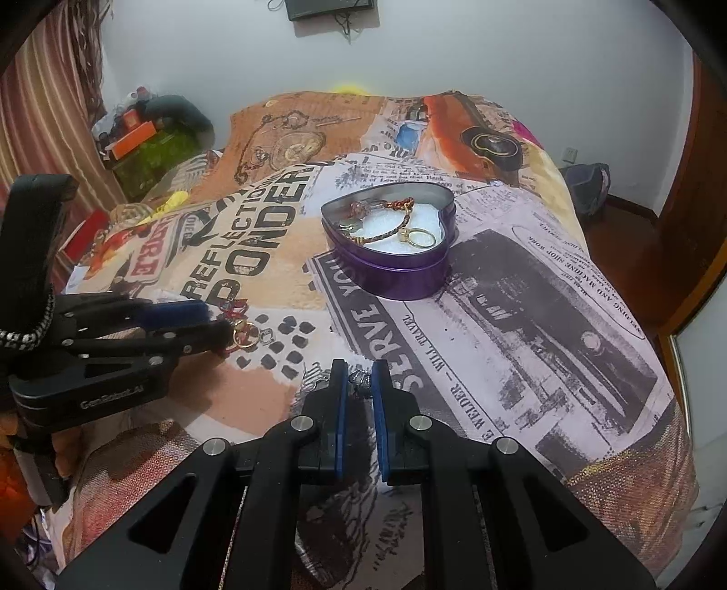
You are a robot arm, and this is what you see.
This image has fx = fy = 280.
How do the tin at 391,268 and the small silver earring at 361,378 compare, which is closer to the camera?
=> small silver earring
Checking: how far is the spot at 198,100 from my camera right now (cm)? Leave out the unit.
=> 118.8
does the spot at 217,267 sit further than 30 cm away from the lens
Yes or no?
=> no
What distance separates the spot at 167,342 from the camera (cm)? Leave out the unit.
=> 12.0
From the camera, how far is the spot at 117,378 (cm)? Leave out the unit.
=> 8.0
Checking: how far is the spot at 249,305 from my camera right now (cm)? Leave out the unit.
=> 19.1
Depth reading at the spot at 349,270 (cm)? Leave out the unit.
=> 18.9
